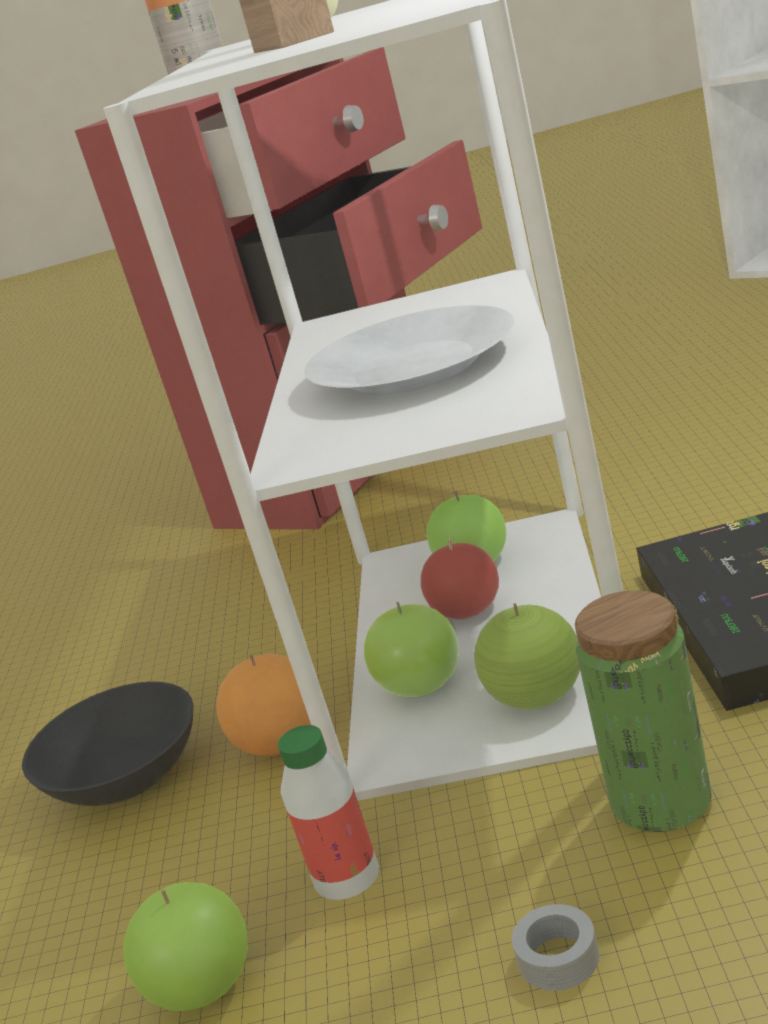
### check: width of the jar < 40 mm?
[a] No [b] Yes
a

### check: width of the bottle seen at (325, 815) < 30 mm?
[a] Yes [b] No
b

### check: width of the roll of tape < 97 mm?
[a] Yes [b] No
a

